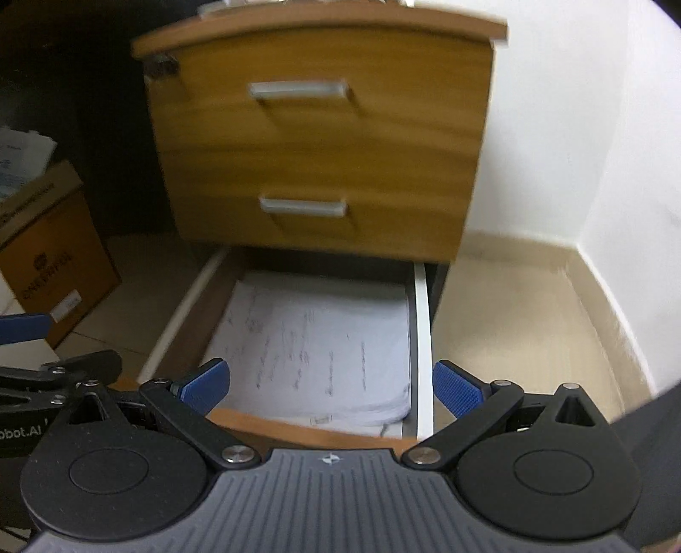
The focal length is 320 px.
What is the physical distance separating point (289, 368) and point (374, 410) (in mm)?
138

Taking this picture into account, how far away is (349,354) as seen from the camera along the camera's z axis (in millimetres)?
465

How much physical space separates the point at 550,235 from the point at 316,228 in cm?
79.1

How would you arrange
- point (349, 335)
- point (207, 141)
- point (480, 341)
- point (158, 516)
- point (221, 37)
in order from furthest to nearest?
point (480, 341), point (349, 335), point (207, 141), point (221, 37), point (158, 516)

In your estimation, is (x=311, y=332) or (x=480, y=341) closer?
(x=311, y=332)

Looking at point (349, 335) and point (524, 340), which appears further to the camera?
point (524, 340)

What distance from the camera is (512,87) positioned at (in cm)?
56.3

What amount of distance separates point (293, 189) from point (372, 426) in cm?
30.9

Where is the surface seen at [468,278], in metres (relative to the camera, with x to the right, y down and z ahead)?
(0.361, -0.030, 0.815)

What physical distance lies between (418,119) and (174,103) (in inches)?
11.24

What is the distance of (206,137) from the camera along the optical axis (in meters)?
0.325

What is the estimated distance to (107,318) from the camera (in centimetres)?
66.7

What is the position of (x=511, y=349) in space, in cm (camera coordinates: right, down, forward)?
(39.4, 13.5, 62.5)

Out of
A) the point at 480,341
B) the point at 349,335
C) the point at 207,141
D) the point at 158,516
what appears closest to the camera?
the point at 158,516

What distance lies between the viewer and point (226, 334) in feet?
1.584

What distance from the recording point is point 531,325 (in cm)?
67.8

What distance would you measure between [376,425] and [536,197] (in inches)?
29.90

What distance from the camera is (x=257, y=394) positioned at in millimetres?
409

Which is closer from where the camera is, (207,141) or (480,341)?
(207,141)

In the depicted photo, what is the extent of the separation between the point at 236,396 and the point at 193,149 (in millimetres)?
333

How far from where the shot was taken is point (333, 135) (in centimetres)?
31.5

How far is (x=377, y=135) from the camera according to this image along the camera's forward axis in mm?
310

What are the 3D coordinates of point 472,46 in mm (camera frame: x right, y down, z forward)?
(132, -237, 217)
